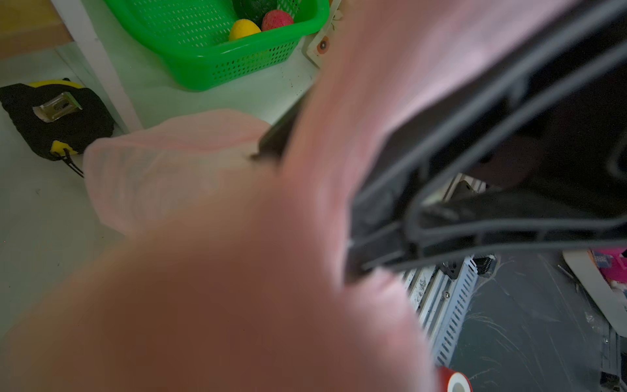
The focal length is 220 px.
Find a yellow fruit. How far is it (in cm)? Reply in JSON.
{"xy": [245, 27], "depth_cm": 29.7}
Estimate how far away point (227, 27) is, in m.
0.35
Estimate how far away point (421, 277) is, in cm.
36.7
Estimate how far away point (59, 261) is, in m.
0.21
